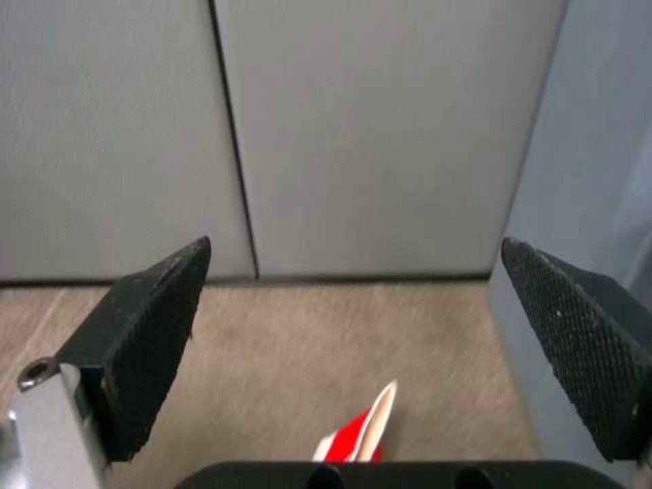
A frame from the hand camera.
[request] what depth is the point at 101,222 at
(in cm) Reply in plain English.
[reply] The point at 101,222 lies at roughly 54.9 centimeters from the camera.
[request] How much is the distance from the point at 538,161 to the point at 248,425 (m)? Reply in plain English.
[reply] The point at 538,161 and the point at 248,425 sit about 0.456 meters from each other.
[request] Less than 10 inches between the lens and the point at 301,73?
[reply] no
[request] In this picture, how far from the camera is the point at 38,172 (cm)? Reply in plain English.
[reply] The point at 38,172 sits 50.0 centimeters from the camera.
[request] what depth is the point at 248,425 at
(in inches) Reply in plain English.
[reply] The point at 248,425 appears at a camera distance of 17.5 inches.
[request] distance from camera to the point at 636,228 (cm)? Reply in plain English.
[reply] The point at 636,228 has a depth from the camera of 28.5 centimeters.
